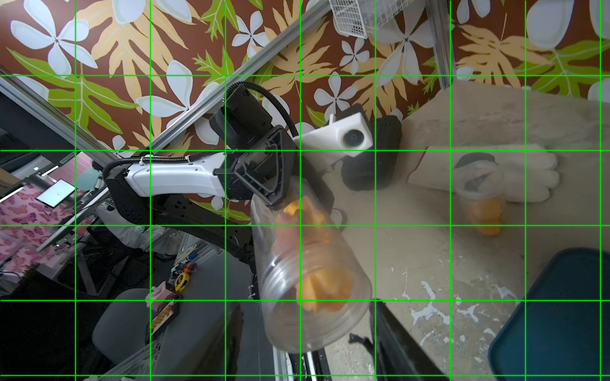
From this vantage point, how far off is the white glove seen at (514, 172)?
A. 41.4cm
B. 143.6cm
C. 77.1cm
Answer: A. 41.4cm
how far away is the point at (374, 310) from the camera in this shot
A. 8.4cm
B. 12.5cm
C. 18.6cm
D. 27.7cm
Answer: A. 8.4cm
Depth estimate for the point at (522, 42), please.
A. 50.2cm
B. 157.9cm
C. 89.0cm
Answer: A. 50.2cm
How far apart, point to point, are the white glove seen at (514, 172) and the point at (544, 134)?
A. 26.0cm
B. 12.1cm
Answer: B. 12.1cm
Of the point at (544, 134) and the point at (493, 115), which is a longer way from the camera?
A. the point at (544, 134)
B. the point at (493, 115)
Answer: B. the point at (493, 115)
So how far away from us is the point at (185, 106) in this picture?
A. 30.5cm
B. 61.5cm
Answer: B. 61.5cm
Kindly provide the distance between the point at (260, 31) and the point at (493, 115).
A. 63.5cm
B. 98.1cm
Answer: A. 63.5cm
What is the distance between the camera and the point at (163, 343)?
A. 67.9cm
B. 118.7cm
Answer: A. 67.9cm
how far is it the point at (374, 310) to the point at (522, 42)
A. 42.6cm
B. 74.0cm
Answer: B. 74.0cm
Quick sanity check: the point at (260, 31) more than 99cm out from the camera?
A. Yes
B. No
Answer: B. No
